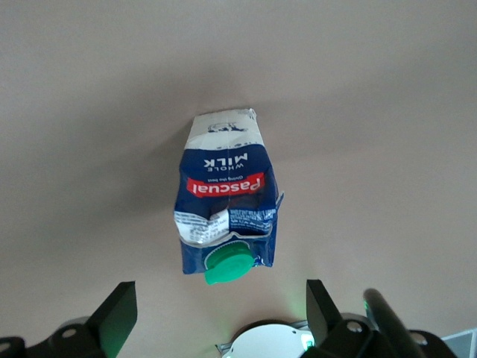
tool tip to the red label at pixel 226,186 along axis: 3.8 cm
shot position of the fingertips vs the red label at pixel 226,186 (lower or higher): lower
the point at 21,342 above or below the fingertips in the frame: below
